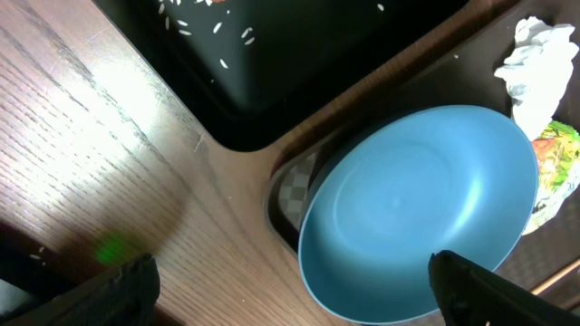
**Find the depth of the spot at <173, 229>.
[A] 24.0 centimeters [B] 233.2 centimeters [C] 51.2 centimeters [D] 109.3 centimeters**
A

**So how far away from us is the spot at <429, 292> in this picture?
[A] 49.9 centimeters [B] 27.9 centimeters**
B

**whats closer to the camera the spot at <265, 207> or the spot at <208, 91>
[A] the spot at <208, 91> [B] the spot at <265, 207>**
A

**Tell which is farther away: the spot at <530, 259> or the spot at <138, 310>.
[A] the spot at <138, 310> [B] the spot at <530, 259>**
B

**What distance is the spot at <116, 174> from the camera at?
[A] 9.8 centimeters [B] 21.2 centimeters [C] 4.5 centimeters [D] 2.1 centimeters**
B

